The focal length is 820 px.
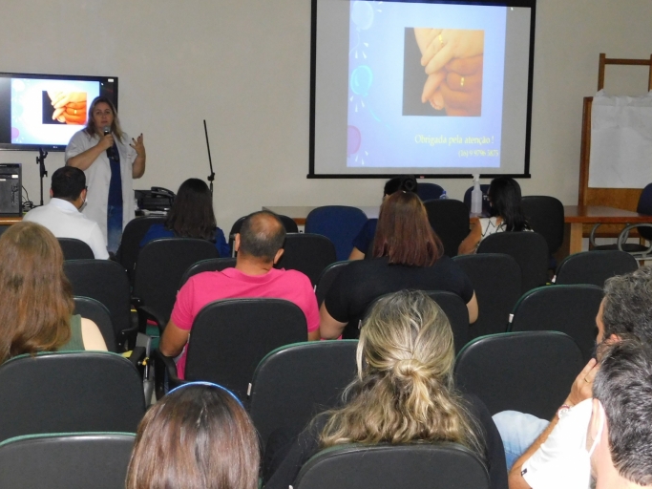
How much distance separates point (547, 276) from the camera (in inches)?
192

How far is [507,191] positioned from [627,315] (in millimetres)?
2778

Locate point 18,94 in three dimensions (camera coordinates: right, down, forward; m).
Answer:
(-2.56, -1.25, 6.89)

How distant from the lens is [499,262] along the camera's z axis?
4026 mm

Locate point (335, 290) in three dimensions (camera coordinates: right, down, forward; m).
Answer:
(0.04, 0.18, 3.22)

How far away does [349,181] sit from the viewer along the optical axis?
7.95m

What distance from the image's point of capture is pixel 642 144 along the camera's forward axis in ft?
27.0

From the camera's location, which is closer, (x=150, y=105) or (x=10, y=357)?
(x=10, y=357)

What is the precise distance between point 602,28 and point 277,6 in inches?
130

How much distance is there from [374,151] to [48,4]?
3.18 m

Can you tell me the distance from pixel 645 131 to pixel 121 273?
6.23m

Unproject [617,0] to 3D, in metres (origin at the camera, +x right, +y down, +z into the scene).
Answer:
(2.92, -2.45, 8.25)

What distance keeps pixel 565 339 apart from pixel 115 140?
14.7 ft

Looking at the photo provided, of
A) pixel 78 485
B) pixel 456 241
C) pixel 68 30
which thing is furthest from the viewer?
pixel 68 30

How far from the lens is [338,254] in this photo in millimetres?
6058

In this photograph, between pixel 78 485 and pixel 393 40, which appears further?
pixel 393 40

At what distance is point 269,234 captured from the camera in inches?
126

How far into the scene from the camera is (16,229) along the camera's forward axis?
97.6 inches

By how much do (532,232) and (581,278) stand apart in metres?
0.67

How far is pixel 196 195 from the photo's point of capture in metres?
4.45

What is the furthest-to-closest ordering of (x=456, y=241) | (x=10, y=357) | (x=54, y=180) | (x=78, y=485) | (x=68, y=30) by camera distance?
(x=68, y=30) → (x=456, y=241) → (x=54, y=180) → (x=10, y=357) → (x=78, y=485)

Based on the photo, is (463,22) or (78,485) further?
(463,22)

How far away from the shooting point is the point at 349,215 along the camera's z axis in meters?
5.89
